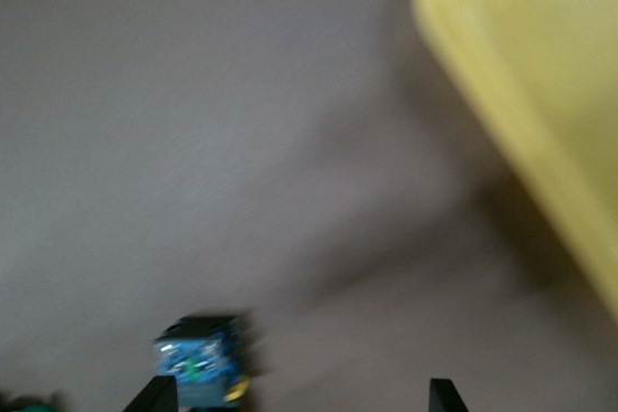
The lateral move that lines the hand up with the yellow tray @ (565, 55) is 11.4 centimeters to the right.
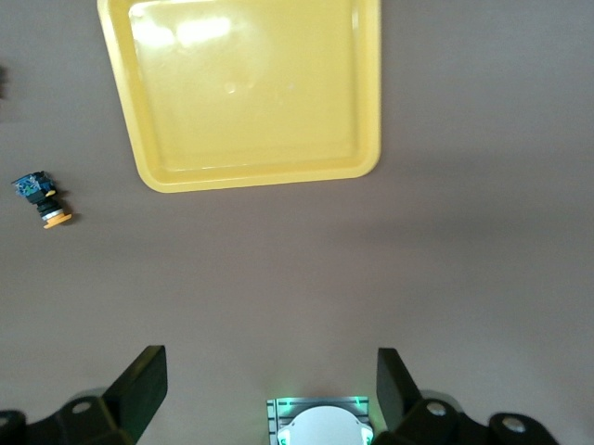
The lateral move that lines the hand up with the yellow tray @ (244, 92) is 6.0 centimeters to the left.
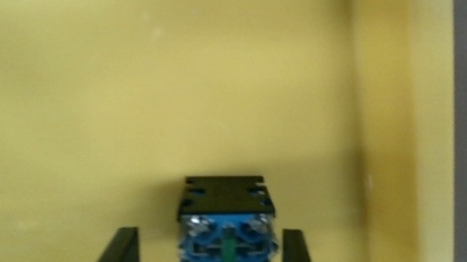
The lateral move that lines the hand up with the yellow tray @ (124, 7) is 3.2 centimeters to the left.
